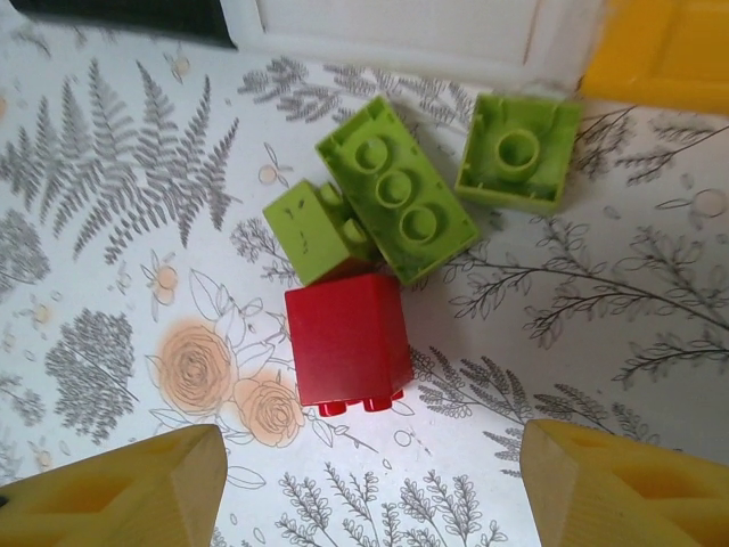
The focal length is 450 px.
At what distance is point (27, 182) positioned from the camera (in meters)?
0.235

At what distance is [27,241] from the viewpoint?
0.232 meters

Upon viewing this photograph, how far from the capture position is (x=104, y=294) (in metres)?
0.213

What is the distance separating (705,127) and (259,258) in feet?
0.545

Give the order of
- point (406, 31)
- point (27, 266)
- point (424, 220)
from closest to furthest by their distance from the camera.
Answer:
point (406, 31) < point (424, 220) < point (27, 266)

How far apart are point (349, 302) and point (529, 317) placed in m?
0.063

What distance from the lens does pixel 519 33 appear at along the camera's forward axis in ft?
0.402

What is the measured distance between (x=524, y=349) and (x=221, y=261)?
129 mm

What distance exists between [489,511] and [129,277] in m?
0.184

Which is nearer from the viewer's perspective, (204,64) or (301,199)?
(301,199)

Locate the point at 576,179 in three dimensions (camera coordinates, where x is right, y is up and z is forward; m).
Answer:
(0.072, 0.032, 0.152)

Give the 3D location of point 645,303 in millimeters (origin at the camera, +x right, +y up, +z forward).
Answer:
(90, -10, 143)

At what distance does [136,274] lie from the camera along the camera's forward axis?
0.208m

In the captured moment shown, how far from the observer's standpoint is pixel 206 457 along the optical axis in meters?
0.084

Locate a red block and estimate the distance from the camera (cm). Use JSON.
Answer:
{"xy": [347, 337], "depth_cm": 14.0}

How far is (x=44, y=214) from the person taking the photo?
0.751 feet

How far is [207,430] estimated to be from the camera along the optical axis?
0.284ft

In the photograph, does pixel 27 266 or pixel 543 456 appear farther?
pixel 27 266
